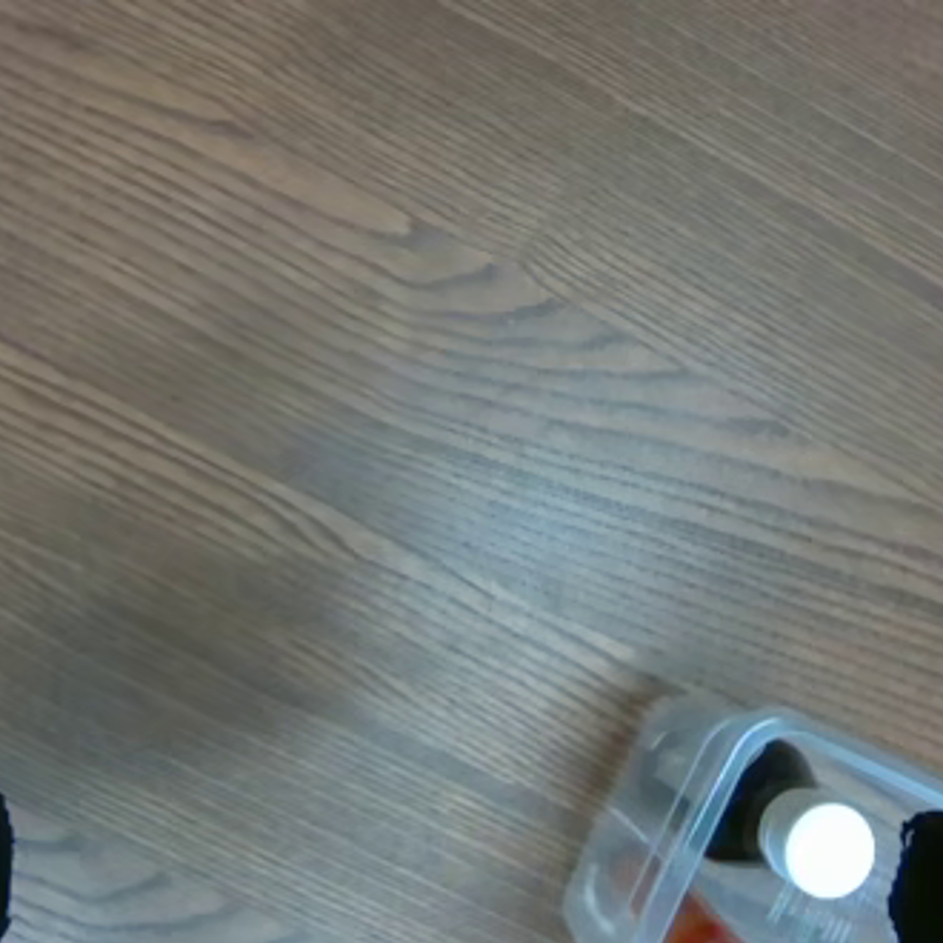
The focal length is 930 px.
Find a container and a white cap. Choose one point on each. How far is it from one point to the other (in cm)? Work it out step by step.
Container: at (818, 932), depth ≈ 41.0 cm
White cap: at (818, 841), depth ≈ 28.6 cm
Gap across the image ≈ 9.8 cm
Depth gap = 41.0 − 28.6 = 12.4 cm
Total distance = √(gap across the image² + depth gap²) = √(9.8² + 12.4²) = 15.8 cm
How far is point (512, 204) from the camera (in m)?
0.389
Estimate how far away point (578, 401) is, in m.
0.393
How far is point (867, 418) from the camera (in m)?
0.412
